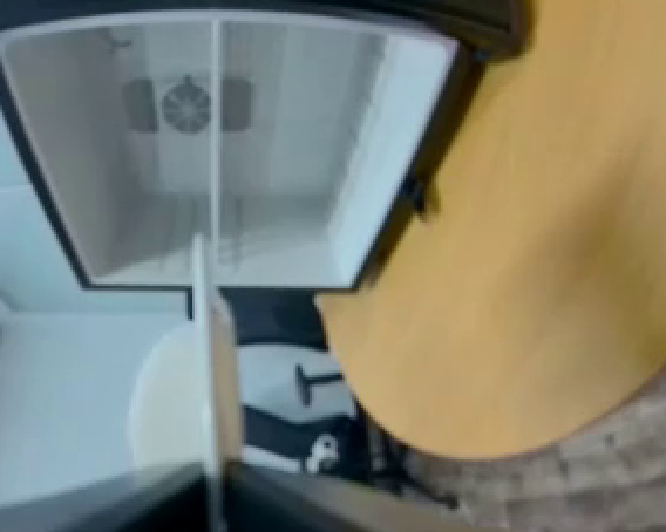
Operator: Need depth of the spot at pixel x=90, y=331 from the camera.
Robot: It's about 1807 millimetres away.
Operator: The spot at pixel x=474, y=415 closer than 200 millimetres to the lens? Reply YES or NO.
Robot: NO
Operator: Work out how far the spot at pixel x=144, y=55 is from the camera's viewpoint.
Robot: I'd say 399 millimetres.
Operator: Distance to the spot at pixel x=472, y=397 exceeds distance to the spot at pixel x=228, y=5 by how much?
Robot: Around 134 millimetres, I think.
Operator: Is the spot at pixel x=226, y=66 or is the spot at pixel x=73, y=345 the farther one from the camera?
Robot: The more distant is the spot at pixel x=73, y=345.
Operator: How far does the spot at pixel x=228, y=5 sit from the spot at pixel x=472, y=397?
Robot: roughly 405 millimetres
Operator: What is the distance between the spot at pixel x=73, y=345 and the spot at pixel x=474, y=415, measured point to point?
Robot: roughly 2230 millimetres
